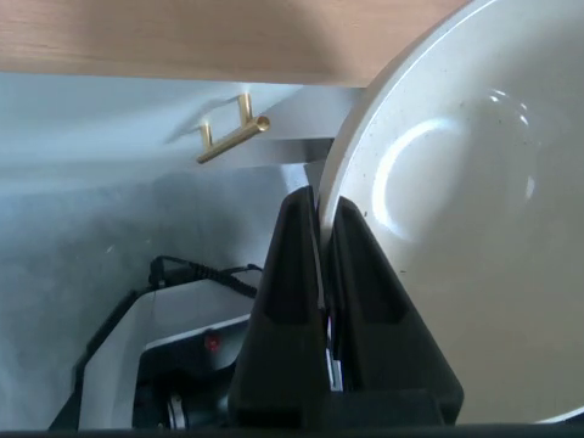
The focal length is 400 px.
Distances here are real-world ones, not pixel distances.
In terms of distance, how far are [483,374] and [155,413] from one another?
2.337 feet

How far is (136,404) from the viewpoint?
0.71 metres

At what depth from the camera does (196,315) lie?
2.572ft

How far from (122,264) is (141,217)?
113 millimetres

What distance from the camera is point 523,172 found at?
19.1 centimetres

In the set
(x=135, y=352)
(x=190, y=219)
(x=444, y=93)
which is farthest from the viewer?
(x=190, y=219)

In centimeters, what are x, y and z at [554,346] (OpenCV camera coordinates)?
(12.0, 5.8, 18.1)

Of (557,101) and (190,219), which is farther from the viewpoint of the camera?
(190,219)

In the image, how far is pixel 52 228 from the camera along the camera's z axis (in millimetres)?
802

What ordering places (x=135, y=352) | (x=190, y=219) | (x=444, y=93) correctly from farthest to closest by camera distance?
(x=190, y=219) > (x=135, y=352) > (x=444, y=93)

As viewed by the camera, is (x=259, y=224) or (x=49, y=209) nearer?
(x=49, y=209)

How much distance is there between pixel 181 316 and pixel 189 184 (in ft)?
1.06

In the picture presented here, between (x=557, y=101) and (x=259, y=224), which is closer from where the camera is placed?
(x=557, y=101)

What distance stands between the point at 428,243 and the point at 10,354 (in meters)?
0.90

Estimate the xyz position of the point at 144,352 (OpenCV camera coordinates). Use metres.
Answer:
(-0.259, 0.234, 0.693)

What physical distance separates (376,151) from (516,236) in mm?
90

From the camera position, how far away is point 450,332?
18.8 cm

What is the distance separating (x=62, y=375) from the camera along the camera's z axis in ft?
2.75

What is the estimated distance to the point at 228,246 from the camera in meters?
1.02

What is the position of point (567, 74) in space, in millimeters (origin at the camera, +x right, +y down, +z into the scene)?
(114, -60, 165)

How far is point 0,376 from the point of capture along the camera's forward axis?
30.53 inches

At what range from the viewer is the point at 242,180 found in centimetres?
101.9

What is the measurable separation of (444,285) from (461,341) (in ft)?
0.09
